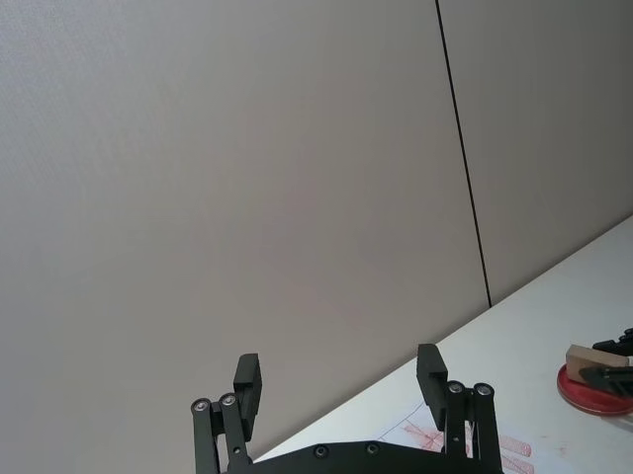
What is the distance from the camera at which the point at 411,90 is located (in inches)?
16.45

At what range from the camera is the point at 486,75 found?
46.1 centimetres

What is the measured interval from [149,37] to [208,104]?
65 mm

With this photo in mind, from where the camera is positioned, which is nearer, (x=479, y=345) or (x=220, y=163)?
(x=220, y=163)

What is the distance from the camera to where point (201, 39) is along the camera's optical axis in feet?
1.053

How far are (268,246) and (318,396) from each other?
0.563 ft

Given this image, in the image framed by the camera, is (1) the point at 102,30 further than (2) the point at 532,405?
No

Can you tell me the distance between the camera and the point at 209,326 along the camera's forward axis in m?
0.351

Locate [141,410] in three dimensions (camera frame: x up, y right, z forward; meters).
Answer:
(-0.155, -0.152, 0.333)

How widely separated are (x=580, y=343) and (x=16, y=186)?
54.2 centimetres

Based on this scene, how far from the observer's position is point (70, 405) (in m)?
0.310

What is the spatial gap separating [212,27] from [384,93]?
17.8 cm

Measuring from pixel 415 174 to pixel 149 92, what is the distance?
0.908 feet

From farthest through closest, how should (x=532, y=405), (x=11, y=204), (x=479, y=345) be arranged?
(x=479, y=345)
(x=532, y=405)
(x=11, y=204)

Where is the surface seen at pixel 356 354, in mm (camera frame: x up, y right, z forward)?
(-134, 42, 424)

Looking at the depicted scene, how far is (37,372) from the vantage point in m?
0.298

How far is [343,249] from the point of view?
403 millimetres

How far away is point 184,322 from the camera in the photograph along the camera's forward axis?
0.341 metres

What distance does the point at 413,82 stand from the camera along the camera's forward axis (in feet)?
1.370

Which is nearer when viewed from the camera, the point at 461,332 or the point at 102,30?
the point at 102,30

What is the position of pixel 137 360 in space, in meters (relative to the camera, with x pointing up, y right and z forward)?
(-0.110, -0.153, 0.328)

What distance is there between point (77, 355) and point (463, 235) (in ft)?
1.363

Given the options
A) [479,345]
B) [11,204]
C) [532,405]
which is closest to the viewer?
[11,204]
